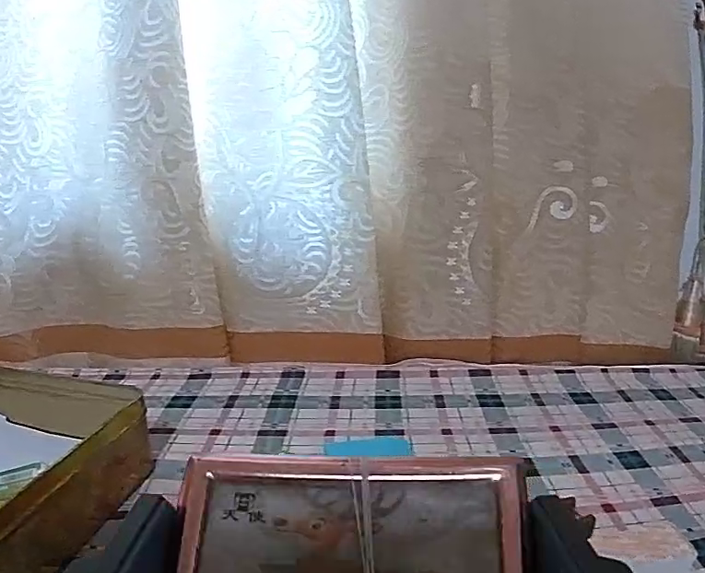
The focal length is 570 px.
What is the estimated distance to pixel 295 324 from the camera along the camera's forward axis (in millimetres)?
522

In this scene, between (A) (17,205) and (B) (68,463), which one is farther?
(A) (17,205)

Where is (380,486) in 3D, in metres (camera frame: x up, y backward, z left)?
(-0.040, -0.108, -0.006)

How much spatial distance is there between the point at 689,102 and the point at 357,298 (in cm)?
38.2

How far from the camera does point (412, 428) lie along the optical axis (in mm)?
401

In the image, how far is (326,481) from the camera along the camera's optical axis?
0.361ft

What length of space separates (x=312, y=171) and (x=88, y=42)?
9.87 inches

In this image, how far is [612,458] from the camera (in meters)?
0.346

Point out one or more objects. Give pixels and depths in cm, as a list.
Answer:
- pink rectangular box (349, 548): 10.0 cm

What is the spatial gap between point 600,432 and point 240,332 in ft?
1.089

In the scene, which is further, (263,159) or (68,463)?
(263,159)

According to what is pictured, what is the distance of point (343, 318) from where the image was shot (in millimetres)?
518

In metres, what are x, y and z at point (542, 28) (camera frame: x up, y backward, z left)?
(0.232, -0.445, -0.166)

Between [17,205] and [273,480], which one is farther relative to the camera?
[17,205]

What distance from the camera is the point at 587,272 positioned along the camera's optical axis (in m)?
0.508

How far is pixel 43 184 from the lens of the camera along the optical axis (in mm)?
507

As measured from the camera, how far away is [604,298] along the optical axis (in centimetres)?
51.8

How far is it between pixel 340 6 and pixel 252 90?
10.5 centimetres
